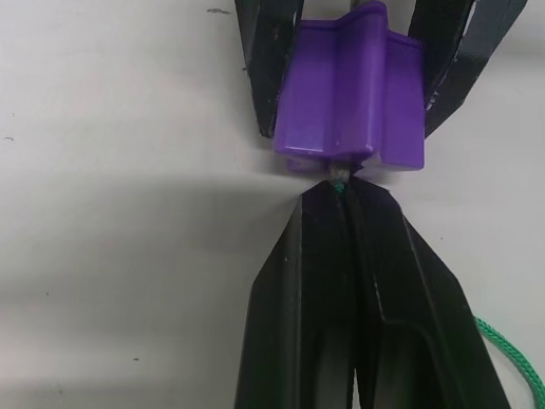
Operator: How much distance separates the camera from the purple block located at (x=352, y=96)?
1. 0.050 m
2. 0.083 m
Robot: 2
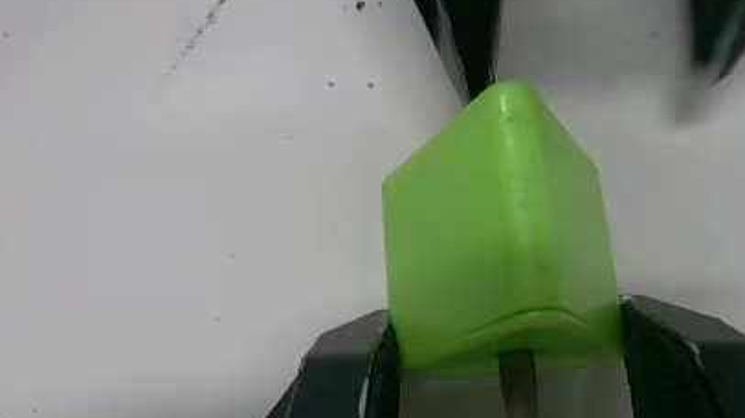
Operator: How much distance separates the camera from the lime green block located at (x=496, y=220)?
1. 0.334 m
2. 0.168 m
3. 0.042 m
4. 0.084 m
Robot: 4
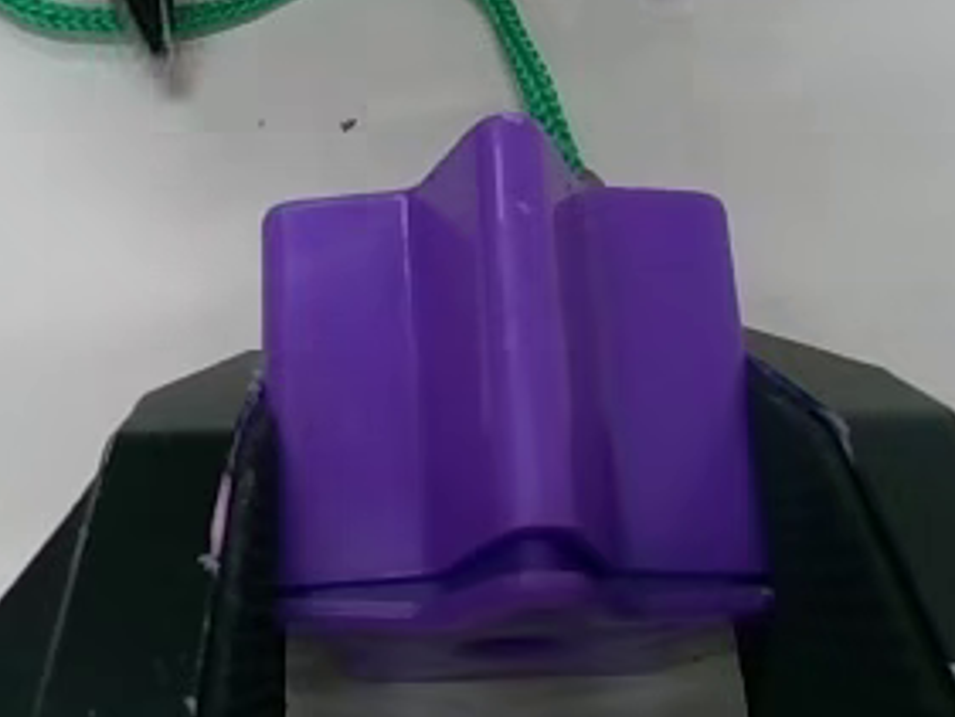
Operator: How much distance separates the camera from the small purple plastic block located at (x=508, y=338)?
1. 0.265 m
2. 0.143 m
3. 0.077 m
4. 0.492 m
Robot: 3
